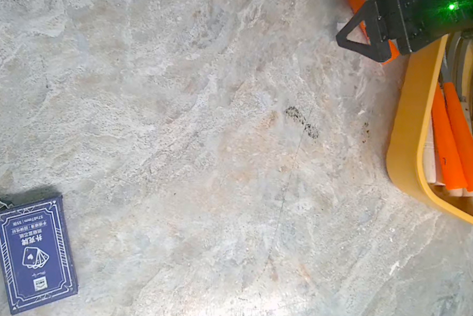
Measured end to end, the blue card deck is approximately 89 mm.
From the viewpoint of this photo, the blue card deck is 341 mm away.
